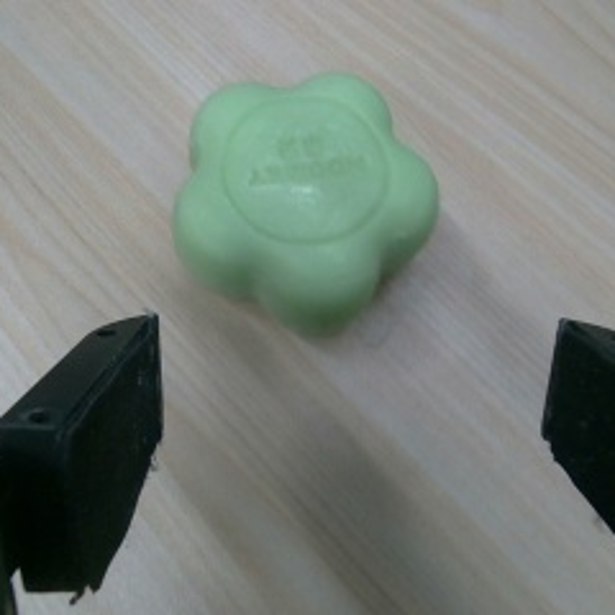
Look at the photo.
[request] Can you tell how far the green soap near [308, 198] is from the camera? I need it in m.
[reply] 0.128 meters
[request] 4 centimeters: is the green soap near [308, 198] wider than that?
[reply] yep
